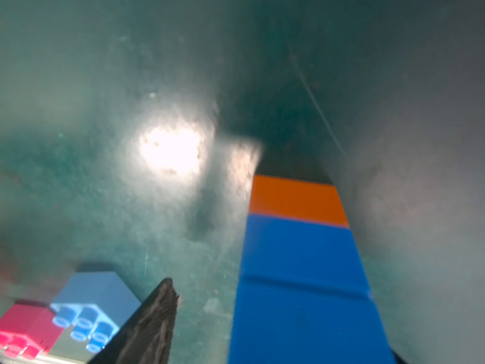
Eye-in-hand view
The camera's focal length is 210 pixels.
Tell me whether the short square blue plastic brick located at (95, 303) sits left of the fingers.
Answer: Yes
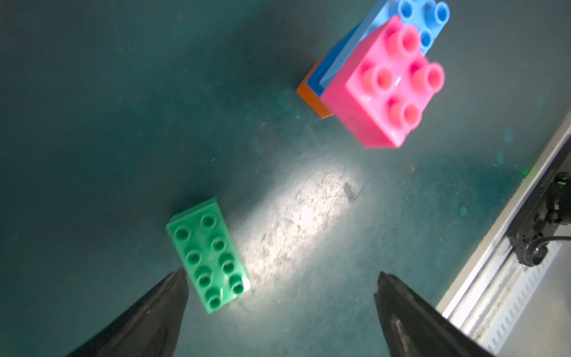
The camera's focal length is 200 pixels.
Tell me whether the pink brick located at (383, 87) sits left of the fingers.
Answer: No
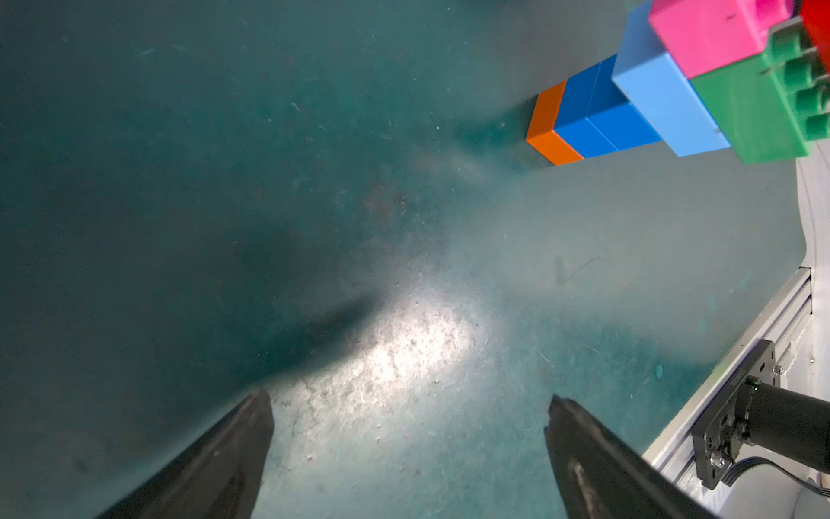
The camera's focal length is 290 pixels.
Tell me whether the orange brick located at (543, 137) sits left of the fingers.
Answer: No
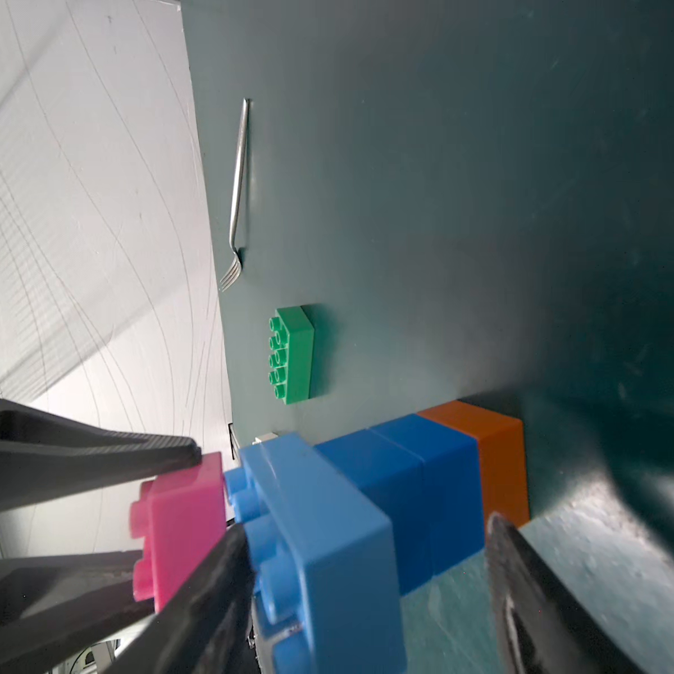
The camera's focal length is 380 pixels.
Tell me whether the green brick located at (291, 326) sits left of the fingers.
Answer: Yes
